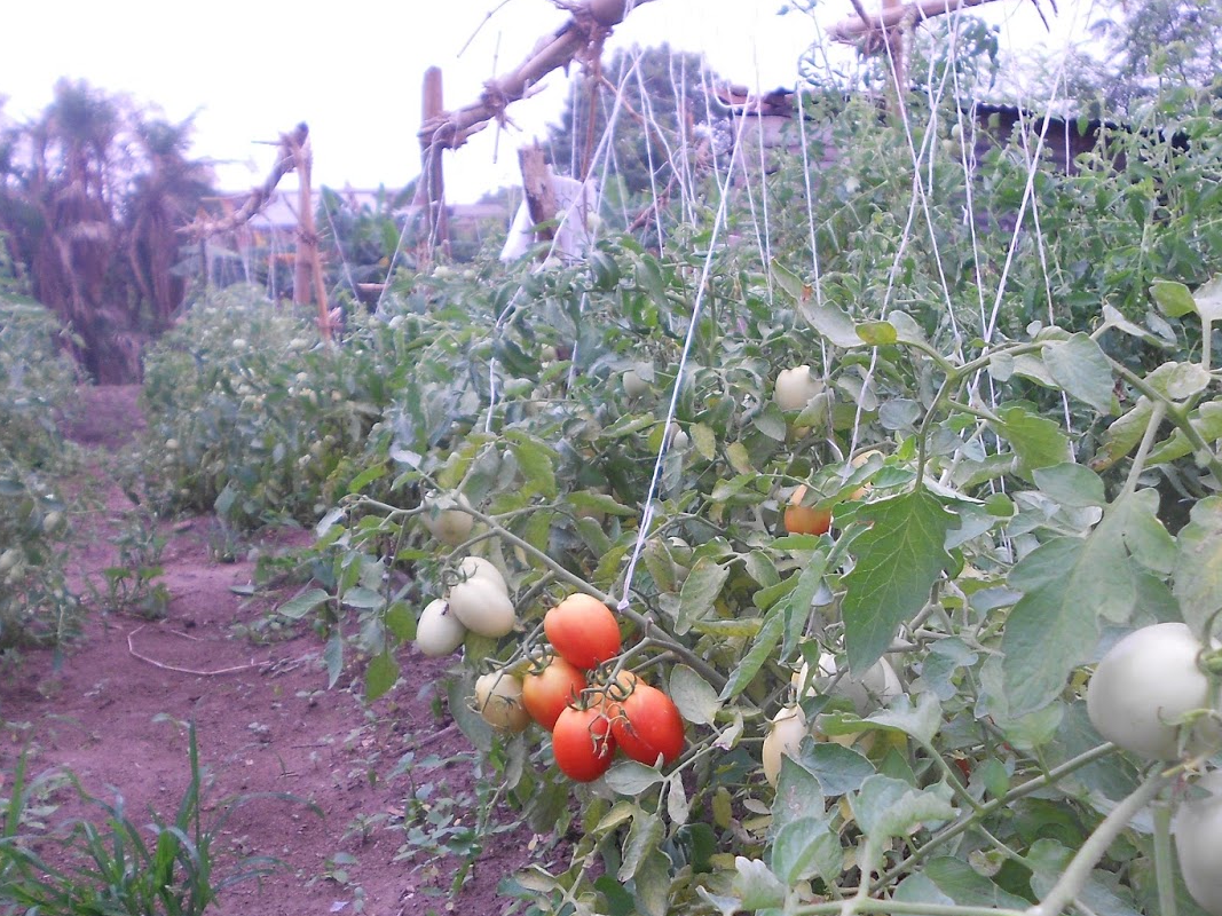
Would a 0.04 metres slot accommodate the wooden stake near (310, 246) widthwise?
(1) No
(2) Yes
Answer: (1) No
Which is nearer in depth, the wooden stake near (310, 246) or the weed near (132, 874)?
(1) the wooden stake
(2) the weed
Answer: (2) the weed
